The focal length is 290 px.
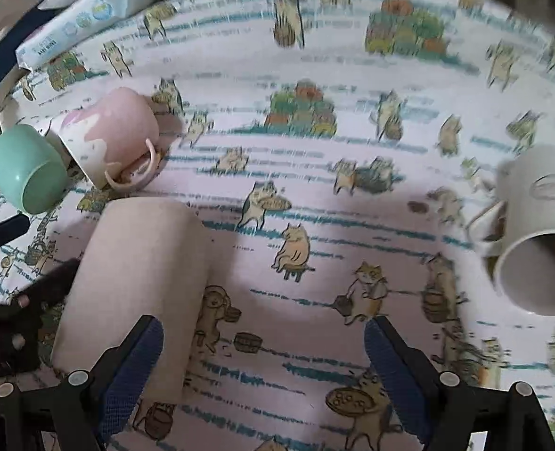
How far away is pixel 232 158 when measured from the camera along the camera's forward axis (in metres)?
0.274

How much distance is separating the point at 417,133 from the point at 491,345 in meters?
0.205

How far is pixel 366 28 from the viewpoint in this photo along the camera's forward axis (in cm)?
19.5

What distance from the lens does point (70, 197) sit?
0.921 feet

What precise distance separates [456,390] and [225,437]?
127 mm

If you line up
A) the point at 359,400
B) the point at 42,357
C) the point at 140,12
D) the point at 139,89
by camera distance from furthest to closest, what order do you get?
the point at 139,89 > the point at 140,12 > the point at 42,357 > the point at 359,400

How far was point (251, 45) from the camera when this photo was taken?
0.755 ft

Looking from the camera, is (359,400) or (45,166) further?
(45,166)

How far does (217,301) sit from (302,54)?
21.9 centimetres

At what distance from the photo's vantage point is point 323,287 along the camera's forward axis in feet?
0.591

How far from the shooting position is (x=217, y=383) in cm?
14.8

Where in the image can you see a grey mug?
[547, 242]

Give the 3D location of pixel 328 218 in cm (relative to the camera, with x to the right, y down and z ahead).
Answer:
(3.8, -0.5, 21.4)

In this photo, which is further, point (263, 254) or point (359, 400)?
point (263, 254)

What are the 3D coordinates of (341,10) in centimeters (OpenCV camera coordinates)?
(5.5, -17.9, 18.7)

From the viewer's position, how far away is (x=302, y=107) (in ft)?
0.913

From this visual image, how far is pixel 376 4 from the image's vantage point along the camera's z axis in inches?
6.87

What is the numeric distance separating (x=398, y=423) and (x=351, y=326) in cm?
6.6
